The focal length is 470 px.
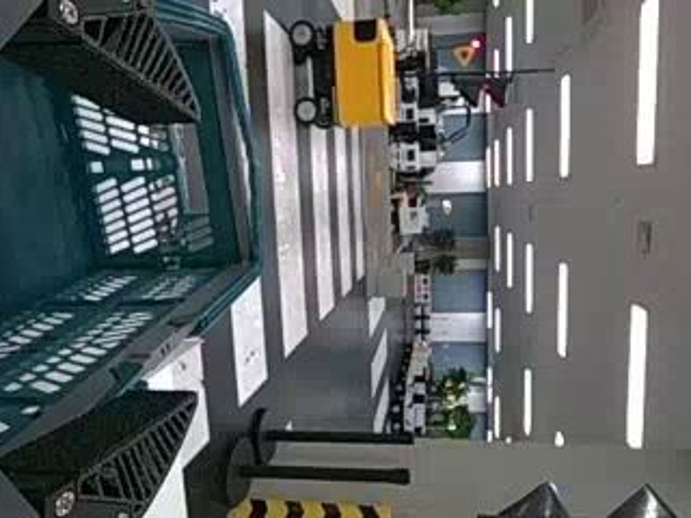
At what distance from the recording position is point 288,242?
3.312m

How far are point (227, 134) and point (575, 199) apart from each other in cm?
586.0

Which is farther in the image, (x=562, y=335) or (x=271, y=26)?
(x=562, y=335)

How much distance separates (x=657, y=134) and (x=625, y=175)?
0.649m

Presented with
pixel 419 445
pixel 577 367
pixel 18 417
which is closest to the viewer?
pixel 18 417

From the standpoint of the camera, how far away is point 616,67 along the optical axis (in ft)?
13.477

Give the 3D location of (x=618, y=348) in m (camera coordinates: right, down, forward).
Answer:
(2.523, 0.829, 4.155)

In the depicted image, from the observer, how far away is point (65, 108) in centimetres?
39.4

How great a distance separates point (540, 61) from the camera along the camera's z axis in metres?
6.866

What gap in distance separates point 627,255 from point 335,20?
143.48 inches

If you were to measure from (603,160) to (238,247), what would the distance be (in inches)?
194.76

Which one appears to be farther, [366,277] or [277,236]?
[366,277]

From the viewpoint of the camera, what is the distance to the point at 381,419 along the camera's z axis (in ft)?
25.685

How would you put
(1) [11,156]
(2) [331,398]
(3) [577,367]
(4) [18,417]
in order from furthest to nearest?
1. (3) [577,367]
2. (2) [331,398]
3. (1) [11,156]
4. (4) [18,417]

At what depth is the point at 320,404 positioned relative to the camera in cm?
408.4

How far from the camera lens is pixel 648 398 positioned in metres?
3.536

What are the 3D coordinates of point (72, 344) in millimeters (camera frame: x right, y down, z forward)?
(-166, 52, 294)

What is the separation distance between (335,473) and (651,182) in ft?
10.355

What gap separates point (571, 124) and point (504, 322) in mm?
6342

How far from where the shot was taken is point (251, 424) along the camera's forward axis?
8.670ft

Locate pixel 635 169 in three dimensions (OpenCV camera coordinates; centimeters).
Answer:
(241.9, -74.7, 372.9)

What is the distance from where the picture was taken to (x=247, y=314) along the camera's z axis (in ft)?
8.585

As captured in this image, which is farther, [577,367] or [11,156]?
[577,367]
